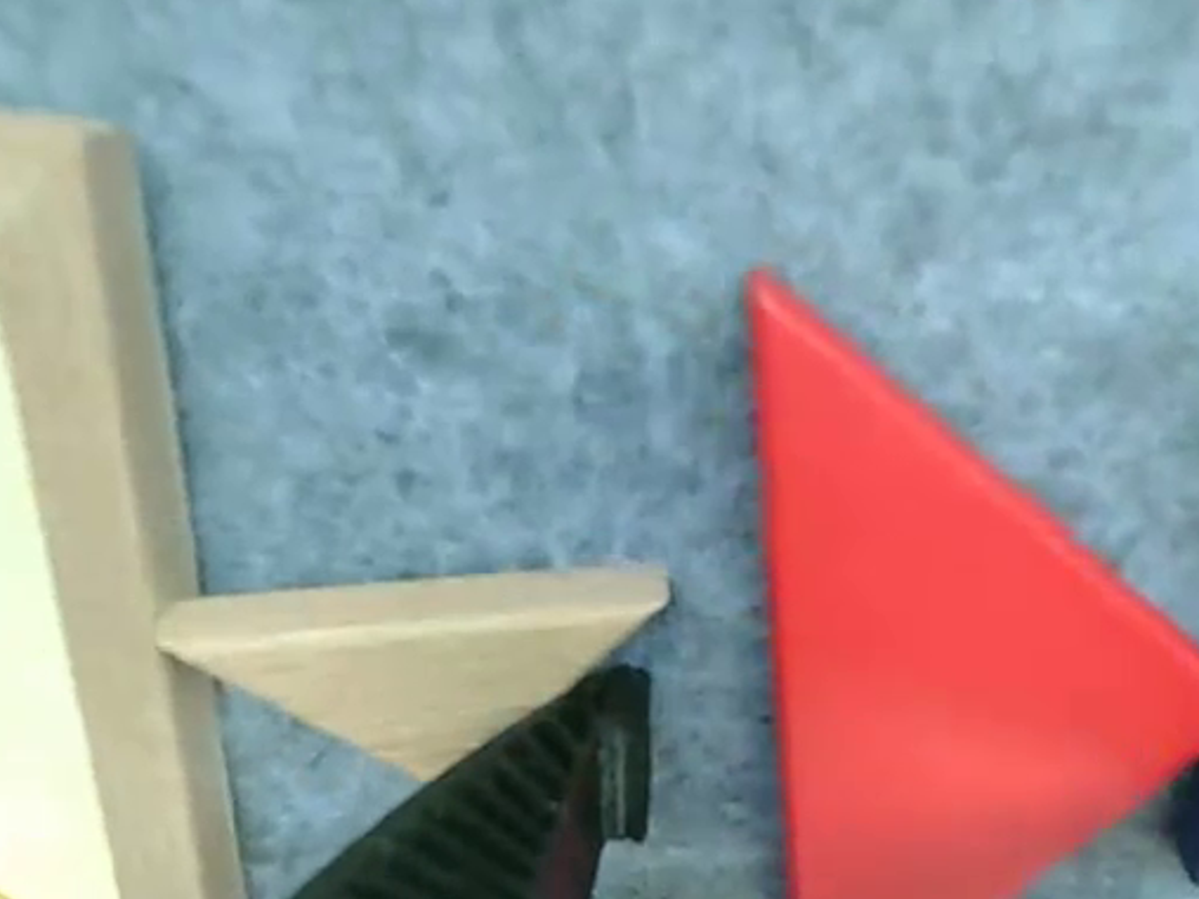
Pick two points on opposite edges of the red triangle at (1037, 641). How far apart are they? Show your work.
Actual span ≈ 3.9 cm
Edges: (775, 660), (1180, 632)
Span in pixels = √((1180 - 775)² + (660 - 632)²) = 406 px
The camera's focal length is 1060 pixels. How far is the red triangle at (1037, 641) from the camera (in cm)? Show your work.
Distance = focal length · actual span / span in pixels = 1060 · 3.9 / 406 = 10.2 cm
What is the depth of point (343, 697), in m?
0.108
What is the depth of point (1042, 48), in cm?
8.8
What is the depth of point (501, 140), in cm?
9.2
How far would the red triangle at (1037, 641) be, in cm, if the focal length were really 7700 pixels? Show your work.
Distance = focal length · actual span / span in pixels = 7700 · 3.9 / 406 = 74.0 cm
